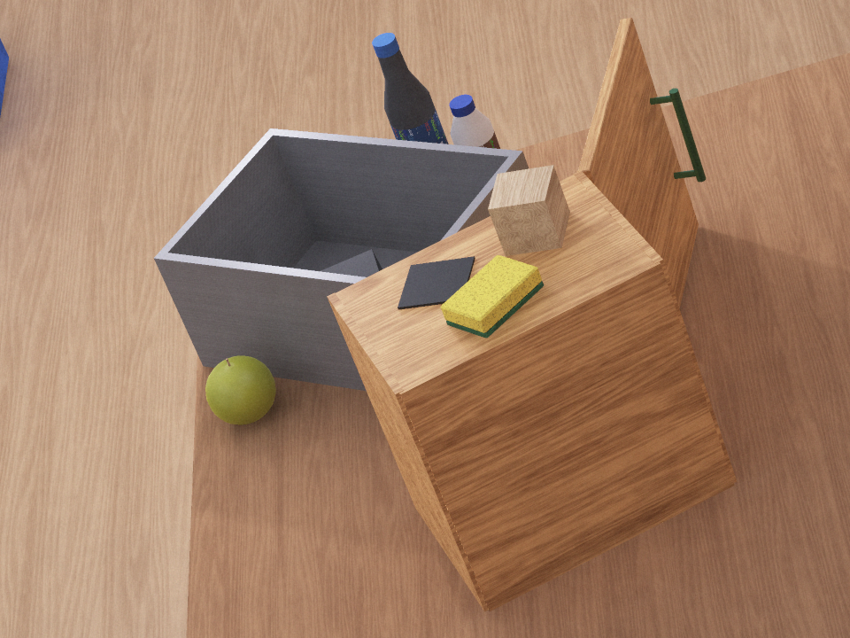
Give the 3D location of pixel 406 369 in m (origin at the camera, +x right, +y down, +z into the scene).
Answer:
(-0.018, 0.051, 2.957)

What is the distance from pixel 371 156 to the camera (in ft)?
11.774

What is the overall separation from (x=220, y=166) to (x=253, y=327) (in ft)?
5.715

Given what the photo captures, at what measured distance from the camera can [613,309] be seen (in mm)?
2971

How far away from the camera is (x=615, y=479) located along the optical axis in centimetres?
307.6

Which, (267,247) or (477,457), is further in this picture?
(267,247)

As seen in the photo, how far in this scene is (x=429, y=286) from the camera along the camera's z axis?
10.018 feet

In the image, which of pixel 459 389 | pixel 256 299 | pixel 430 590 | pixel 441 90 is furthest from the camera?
pixel 441 90

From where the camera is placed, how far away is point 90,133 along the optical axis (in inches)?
214.93

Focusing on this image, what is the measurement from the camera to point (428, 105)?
3678 millimetres

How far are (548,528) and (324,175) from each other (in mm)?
752

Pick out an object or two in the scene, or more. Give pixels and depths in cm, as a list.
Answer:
- sponge [492, 296]: 296.6 cm
- tile [435, 282]: 305.7 cm

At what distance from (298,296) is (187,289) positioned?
176mm

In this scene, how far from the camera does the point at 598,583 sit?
10.109 ft

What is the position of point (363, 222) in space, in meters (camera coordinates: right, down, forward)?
(-0.077, -0.120, 3.682)

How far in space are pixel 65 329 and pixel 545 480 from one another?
2.059m

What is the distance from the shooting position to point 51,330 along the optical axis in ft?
16.322

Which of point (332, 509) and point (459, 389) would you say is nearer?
point (459, 389)
